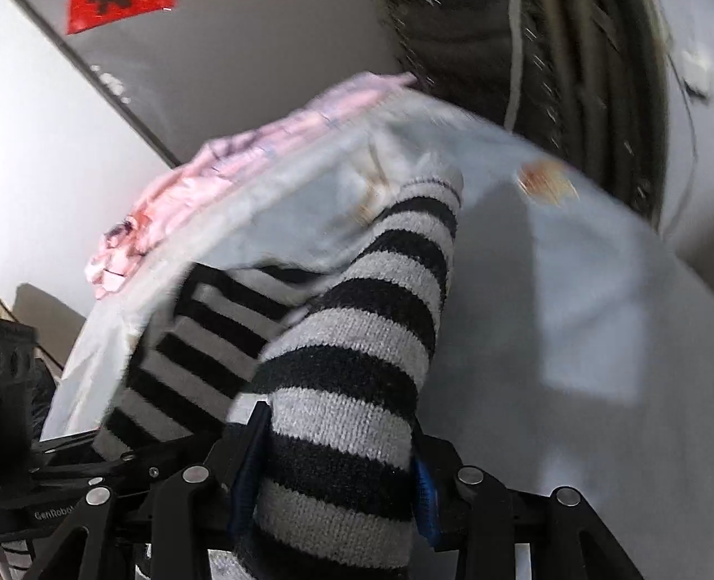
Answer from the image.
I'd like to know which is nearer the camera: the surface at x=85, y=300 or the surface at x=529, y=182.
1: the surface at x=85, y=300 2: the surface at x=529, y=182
2

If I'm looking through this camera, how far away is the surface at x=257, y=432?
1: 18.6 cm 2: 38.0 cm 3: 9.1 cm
3

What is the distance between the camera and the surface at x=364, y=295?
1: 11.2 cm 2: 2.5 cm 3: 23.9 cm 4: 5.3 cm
1

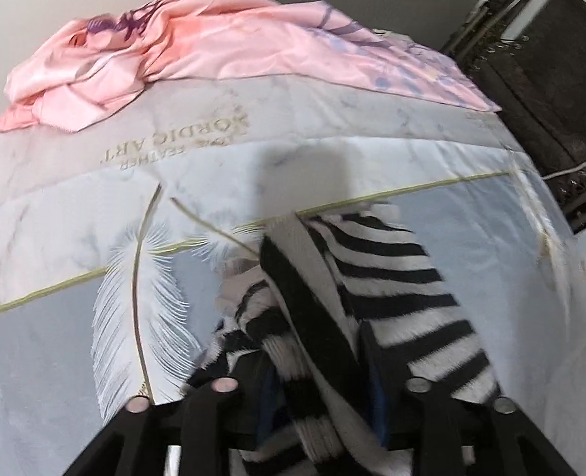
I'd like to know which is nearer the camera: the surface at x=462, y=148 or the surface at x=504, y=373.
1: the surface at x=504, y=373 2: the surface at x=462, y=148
1

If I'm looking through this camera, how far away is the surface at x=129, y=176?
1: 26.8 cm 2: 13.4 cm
1

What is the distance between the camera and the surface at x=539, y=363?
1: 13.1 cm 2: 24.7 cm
2

